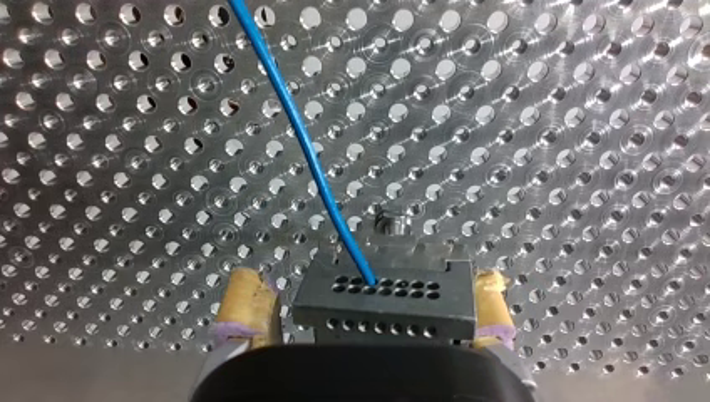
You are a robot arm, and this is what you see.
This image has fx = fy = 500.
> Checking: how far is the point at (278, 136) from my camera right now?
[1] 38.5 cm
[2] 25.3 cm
2
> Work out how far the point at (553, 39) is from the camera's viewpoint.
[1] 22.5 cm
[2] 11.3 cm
1
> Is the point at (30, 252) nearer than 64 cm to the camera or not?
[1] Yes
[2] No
1
